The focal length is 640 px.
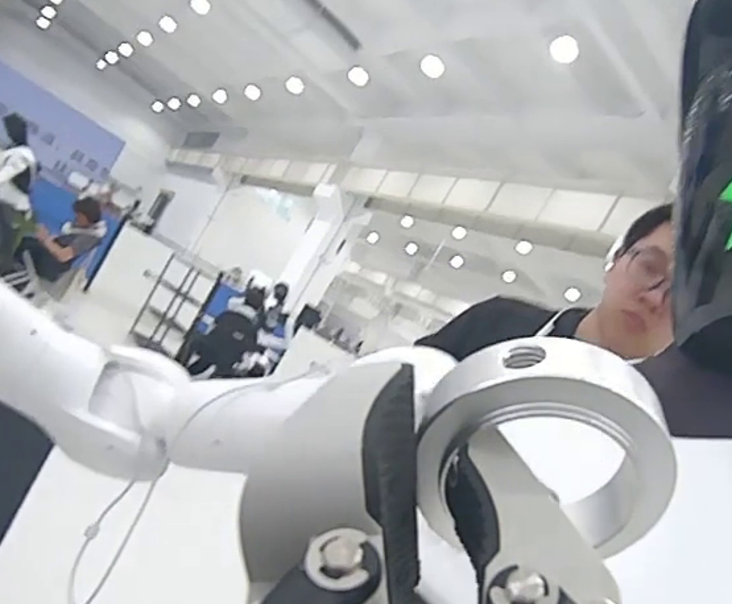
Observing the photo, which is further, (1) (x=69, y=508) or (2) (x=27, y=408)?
(1) (x=69, y=508)

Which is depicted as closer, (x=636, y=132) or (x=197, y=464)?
(x=197, y=464)

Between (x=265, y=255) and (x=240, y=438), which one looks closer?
(x=240, y=438)

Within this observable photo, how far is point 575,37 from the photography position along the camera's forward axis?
19.364 feet

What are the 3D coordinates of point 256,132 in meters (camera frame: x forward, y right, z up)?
(9.220, -1.452, 2.238)

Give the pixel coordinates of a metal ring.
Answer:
(637,476)

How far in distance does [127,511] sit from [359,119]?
7.020 m

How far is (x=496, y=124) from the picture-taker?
757.4 centimetres

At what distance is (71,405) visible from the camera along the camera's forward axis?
0.575 m

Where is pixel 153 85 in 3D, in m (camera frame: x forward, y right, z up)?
(8.740, -2.637, 2.667)

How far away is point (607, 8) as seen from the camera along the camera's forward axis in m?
5.374

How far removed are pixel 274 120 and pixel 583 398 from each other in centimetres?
946.2

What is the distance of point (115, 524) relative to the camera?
2703mm

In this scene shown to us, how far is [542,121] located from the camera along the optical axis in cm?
712.8

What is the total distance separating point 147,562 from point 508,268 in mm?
6232

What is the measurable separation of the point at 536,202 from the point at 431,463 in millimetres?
7952

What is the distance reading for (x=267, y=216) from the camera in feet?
26.911

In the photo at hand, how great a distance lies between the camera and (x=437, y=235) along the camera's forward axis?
27.352 feet
